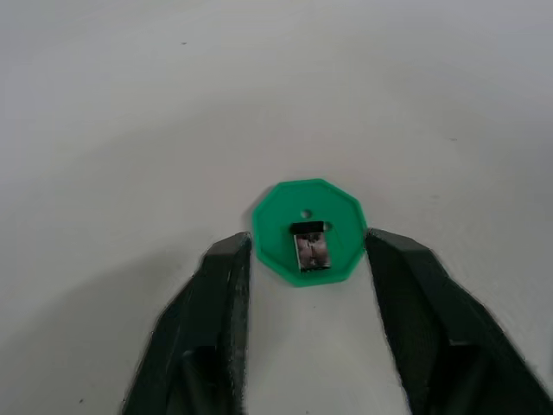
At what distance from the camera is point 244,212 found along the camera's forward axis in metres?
0.140

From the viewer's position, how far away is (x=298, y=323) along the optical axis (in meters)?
0.114

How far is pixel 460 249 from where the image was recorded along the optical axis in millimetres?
137

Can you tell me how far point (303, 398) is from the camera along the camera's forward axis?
9.4cm

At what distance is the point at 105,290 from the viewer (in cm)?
11.7

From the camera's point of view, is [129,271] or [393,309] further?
[129,271]

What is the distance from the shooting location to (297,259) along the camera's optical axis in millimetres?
127

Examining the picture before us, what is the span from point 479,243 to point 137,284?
0.443 feet

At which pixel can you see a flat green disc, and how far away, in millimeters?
[308, 233], 131 millimeters

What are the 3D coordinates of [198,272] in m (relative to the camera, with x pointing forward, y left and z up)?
(0.073, 0.017, -0.013)

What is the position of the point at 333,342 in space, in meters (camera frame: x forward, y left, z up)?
(0.108, -0.017, -0.042)

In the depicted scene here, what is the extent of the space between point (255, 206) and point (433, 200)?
3.08 inches

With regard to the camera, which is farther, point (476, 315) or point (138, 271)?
point (138, 271)

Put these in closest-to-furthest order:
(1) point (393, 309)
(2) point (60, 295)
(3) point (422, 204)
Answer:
(1) point (393, 309) < (2) point (60, 295) < (3) point (422, 204)

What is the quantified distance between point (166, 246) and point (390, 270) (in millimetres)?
84

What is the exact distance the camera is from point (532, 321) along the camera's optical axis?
0.123 meters

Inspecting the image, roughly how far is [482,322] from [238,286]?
0.048m

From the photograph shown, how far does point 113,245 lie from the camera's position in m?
0.128
